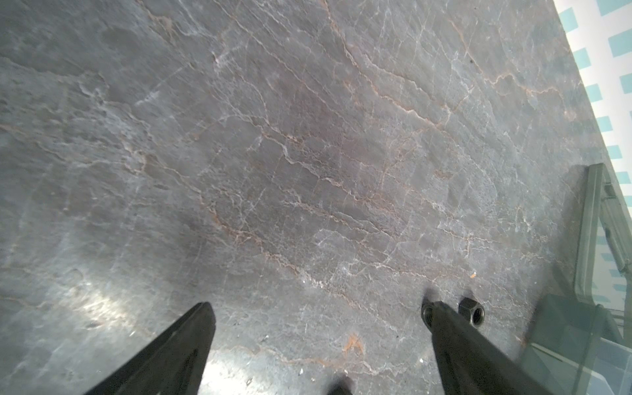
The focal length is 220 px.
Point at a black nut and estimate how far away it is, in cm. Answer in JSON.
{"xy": [470, 309], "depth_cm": 19.8}
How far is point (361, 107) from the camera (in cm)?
16.2
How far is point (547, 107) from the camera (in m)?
0.28
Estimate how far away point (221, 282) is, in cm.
12.4
